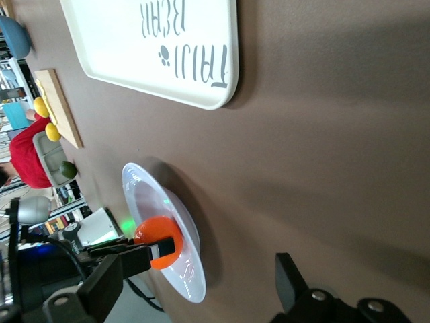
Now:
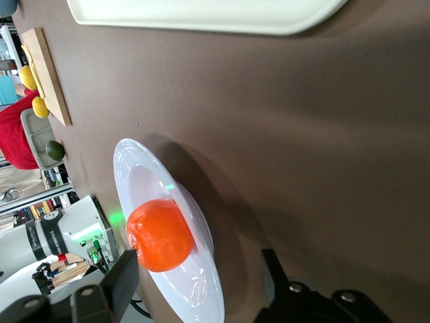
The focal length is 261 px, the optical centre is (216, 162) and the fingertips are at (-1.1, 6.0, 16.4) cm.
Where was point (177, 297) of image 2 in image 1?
[175, 276]
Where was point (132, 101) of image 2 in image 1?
[132, 133]
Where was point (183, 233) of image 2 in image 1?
[177, 233]
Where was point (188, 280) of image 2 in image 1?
[183, 263]
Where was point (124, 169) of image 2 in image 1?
[130, 185]
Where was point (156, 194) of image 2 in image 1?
[156, 202]
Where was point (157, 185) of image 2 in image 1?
[156, 195]
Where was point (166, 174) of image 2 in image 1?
[160, 189]
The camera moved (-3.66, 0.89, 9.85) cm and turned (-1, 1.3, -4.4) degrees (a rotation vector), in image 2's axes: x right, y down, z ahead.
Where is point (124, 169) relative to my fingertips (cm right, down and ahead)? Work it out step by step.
Match in image 1: (130, 185)
Lens distortion: small
Corrected for the turn = (130, 185) rotated by (1, -1.3, 4.4) degrees = (122, 174)
Parallax in y = 174 − 169 = 5 px, too small to triangulate
Depth by eye ≈ 30.0 cm
Right of the camera = (x − centre x) × depth / focal length = (124 − 216) × 30.0 / 261 = -10.6 cm
Down from the camera = (y − centre y) × depth / focal length = (169 − 162) × 30.0 / 261 = 0.8 cm
From the fingertips = (right, down, depth) − fingertips = (-10.6, 0.8, 30.0) − (-1.1, 6.0, 16.4) = (-9.5, -5.2, 13.6) cm
Between the fingers? no
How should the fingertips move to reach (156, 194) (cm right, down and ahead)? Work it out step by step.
Match in image 1: (156, 202)
Lens distortion: small
Corrected for the turn = (156, 202) rotated by (1, -1.3, 4.4) degrees = (147, 193)
Parallax in x = 147 − 156 = -9 px, too small to triangulate
Depth by eye ≈ 30.5 cm
Right of the camera = (x − centre x) × depth / focal length = (156 − 216) × 30.5 / 261 = -7.0 cm
Down from the camera = (y − centre y) × depth / focal length = (194 − 162) × 30.5 / 261 = 3.7 cm
From the fingertips = (right, down, depth) − fingertips = (-7.0, 3.7, 30.5) − (-1.1, 6.0, 16.4) = (-5.9, -2.3, 14.1) cm
Between the fingers? no
